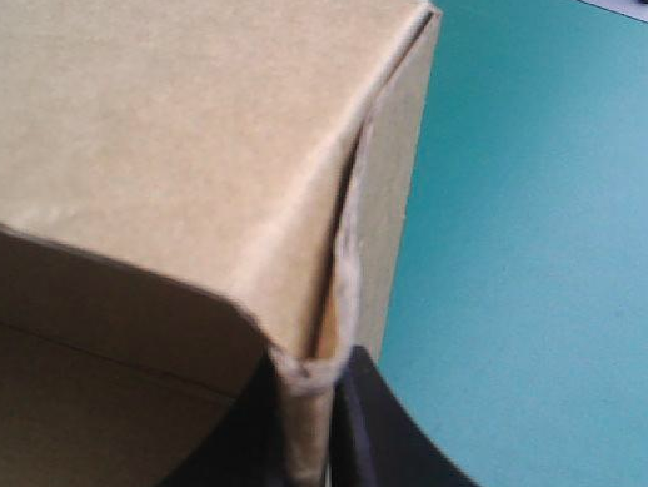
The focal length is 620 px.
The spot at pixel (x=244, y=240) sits 89 millimeters from the camera.
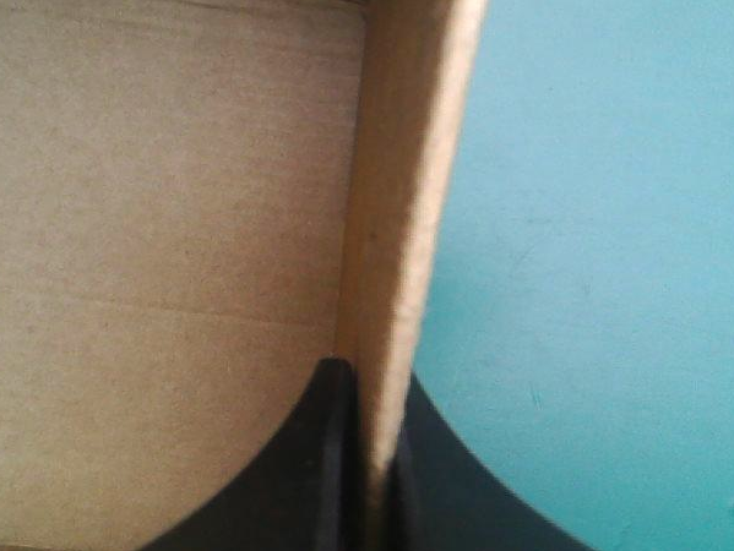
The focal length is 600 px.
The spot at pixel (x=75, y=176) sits 167 millimeters from the camera.
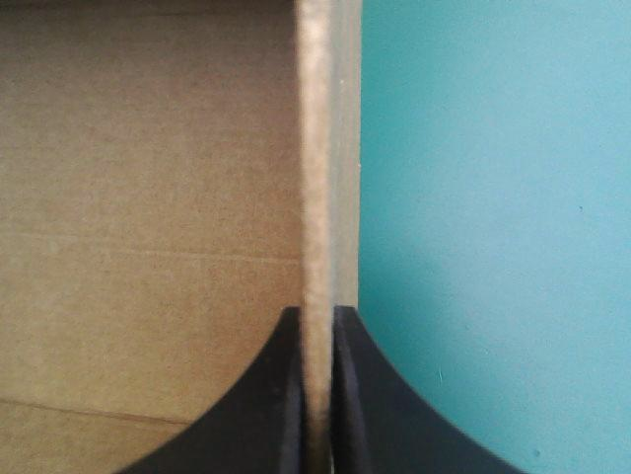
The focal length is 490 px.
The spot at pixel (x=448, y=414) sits 344 millimeters from the camera.
